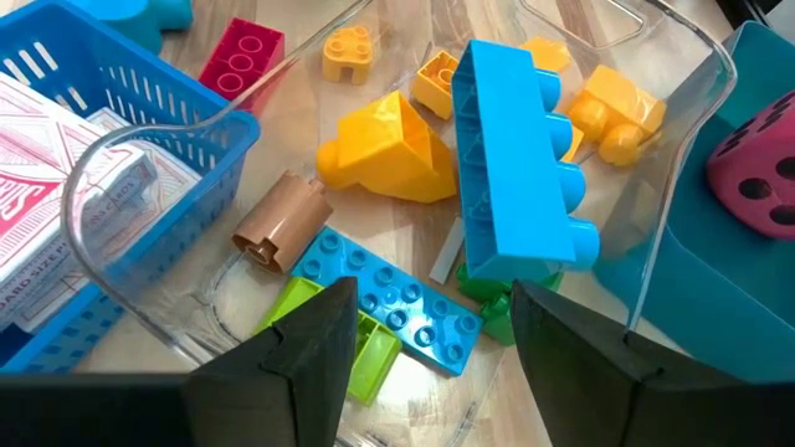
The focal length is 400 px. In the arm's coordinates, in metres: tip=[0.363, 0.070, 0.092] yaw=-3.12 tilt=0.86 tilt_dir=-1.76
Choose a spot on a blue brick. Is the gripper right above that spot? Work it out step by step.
Blue brick: pixel (435, 327)
Spot straight below the gripper: (380, 350)
Gap right in the image ≈ 0.030 m
Gap up in the image ≈ 0.014 m
Image right, in the arm's axes = (cos(yaw), sin(yaw)) = (cos(-3.12), sin(-3.12)) = (-1.000, -0.022)
Image up, in the arm's axes = (-sin(yaw), cos(yaw)) = (0.022, -1.000)
Move = gap right × image right + gap up × image up = 0.030 × (-1.000, -0.022) + 0.014 × (0.022, -1.000) = (-0.030, -0.015) m
Target = tip + move = (0.363, 0.070) + (-0.030, -0.015) = (0.333, 0.055) m
Distance to move = √((-0.030)² + (-0.015)²) = 0.034 m
Lined up (within 0.02 m)? 0.034 ≥ 0.02, so no
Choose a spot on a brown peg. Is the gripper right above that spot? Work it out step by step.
Brown peg: pixel (277, 230)
Spot straight below the gripper: (380, 350)
Gap right in the image ≈ -0.050 m
Gap up in the image ≈ 0.049 m
Image right, in the arm's axes = (cos(yaw), sin(yaw)) = (cos(-3.12), sin(-3.12)) = (-1.000, -0.022)
Image up, in the arm's axes = (-sin(yaw), cos(yaw)) = (0.022, -1.000)
Move = gap right × image right + gap up × image up = -0.050 × (-1.000, -0.022) + 0.049 × (0.022, -1.000) = (0.051, -0.048) m
Target = tip + move = (0.363, 0.070) + (0.051, -0.048) = (0.414, 0.022) m
Distance to move = √(0.051² + (-0.048)²) = 0.070 m
Lined up (within 0.02 m)? 0.070 ≥ 0.02, so no
